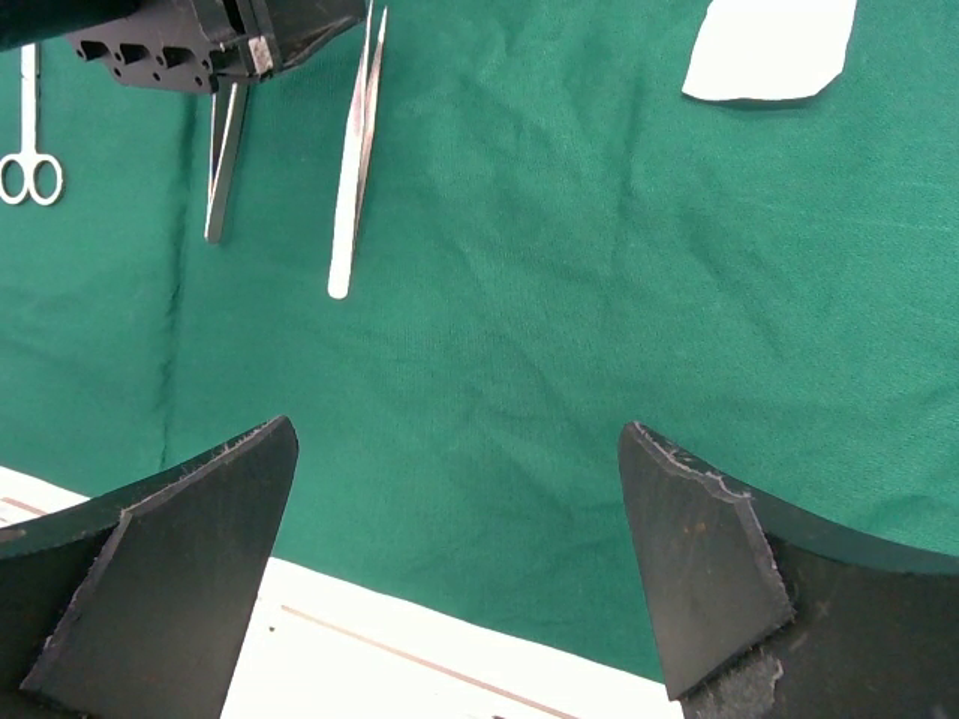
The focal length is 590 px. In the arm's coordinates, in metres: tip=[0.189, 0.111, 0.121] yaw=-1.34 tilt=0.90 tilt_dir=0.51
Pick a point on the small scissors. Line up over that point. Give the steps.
Small scissors: at (27, 158)
Where the gripper would land: (550, 398)
Offset right in the image ≈ -0.310 m
Offset up in the image ≈ 0.130 m
Image right, in the arm's axes = (cos(yaw), sin(yaw)) = (cos(-1.34), sin(-1.34)) = (0.229, -0.973)
Image up, in the arm's axes = (-sin(yaw), cos(yaw)) = (0.973, 0.229)
Move = offset right · image right + offset up · image up = -0.310 · (0.229, -0.973) + 0.130 · (0.973, 0.229) = (0.055, 0.331) m
Goal = tip + move = (0.189, 0.111) + (0.055, 0.331) = (0.244, 0.442) m
Distance to move = √(0.055² + 0.331²) = 0.336 m
Lined up already (within 0.02 m)? 0.336 ≥ 0.02, so no
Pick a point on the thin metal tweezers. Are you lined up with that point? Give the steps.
Thin metal tweezers: at (357, 143)
Where the gripper would land: (550, 398)
Offset right in the image ≈ -0.091 m
Offset up in the image ≈ 0.117 m
Image right, in the arm's axes = (cos(yaw), sin(yaw)) = (cos(-1.34), sin(-1.34)) = (0.229, -0.973)
Image up, in the arm's axes = (-sin(yaw), cos(yaw)) = (0.973, 0.229)
Move = offset right · image right + offset up · image up = -0.091 · (0.229, -0.973) + 0.117 · (0.973, 0.229) = (0.093, 0.115) m
Goal = tip + move = (0.189, 0.111) + (0.093, 0.115) = (0.282, 0.226) m
Distance to move = √(0.093² + 0.115²) = 0.148 m
Lined up (within 0.02 m)? 0.148 ≥ 0.02, so no
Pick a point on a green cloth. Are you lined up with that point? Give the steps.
Green cloth: at (597, 250)
Where the gripper would land: (550, 398)
Offset right in the image ≈ 0.020 m
Offset up in the image ≈ 0.061 m
Image right, in the arm's axes = (cos(yaw), sin(yaw)) = (cos(-1.34), sin(-1.34)) = (0.229, -0.973)
Image up, in the arm's axes = (-sin(yaw), cos(yaw)) = (0.973, 0.229)
Move = offset right · image right + offset up · image up = 0.020 · (0.229, -0.973) + 0.061 · (0.973, 0.229) = (0.064, -0.005) m
Goal = tip + move = (0.189, 0.111) + (0.064, -0.005) = (0.253, 0.106) m
Distance to move = √(0.064² + (-0.005)²) = 0.064 m
Lined up (within 0.02 m)? 0.064 ≥ 0.02, so no
